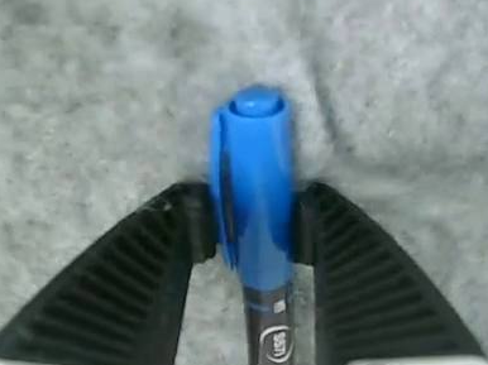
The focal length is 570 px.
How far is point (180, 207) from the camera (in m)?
0.115
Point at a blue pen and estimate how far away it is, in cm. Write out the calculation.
Location: (250, 129)
Endpoints: (221, 245), (291, 245)
Span in pixels = 291 - 221 = 70 px
Actual span ≈ 1.5 cm
Distance from the camera = focal length · actual span / span in pixels = 570 · 1.5 / 70 = 12.2 cm
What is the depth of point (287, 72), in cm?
11.8
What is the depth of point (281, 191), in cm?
11.7
